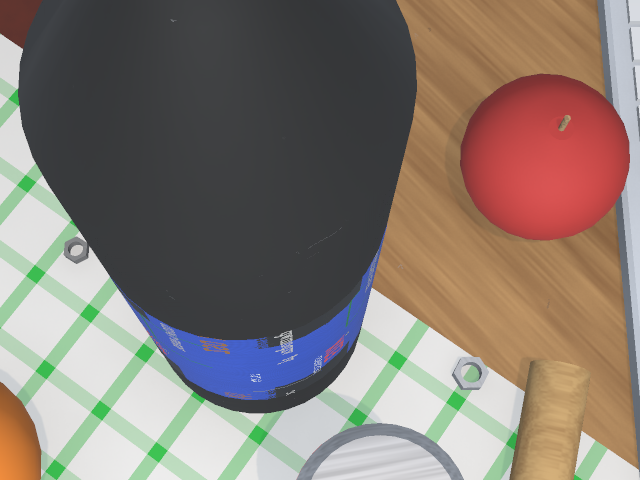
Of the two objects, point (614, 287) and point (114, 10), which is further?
point (614, 287)

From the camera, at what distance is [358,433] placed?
316 mm

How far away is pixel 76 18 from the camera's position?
0.201 meters

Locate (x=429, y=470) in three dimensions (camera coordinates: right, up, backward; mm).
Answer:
(32, -66, -312)

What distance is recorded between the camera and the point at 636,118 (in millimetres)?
477

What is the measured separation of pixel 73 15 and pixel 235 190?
4.5 cm

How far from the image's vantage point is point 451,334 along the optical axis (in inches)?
18.20

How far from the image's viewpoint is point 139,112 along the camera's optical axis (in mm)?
200

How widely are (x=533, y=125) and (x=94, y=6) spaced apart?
0.260 m

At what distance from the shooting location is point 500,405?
17.79 inches

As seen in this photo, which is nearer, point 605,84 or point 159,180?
point 159,180

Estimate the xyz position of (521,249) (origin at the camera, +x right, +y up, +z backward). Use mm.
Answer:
(88, -4, -474)

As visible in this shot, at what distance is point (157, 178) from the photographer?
0.210m

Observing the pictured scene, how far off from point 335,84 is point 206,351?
13.5 centimetres

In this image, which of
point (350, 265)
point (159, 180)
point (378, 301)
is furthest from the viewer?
point (378, 301)

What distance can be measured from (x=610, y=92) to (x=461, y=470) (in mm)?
181

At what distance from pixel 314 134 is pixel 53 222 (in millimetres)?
286

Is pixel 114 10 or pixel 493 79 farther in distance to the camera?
pixel 493 79

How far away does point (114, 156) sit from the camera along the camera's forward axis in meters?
0.211

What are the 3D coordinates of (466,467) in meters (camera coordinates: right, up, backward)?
(0.060, -0.093, -0.444)

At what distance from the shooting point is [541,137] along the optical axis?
1.380ft

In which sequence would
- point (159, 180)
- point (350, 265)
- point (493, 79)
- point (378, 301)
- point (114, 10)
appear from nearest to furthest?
point (114, 10) < point (159, 180) < point (350, 265) < point (378, 301) < point (493, 79)
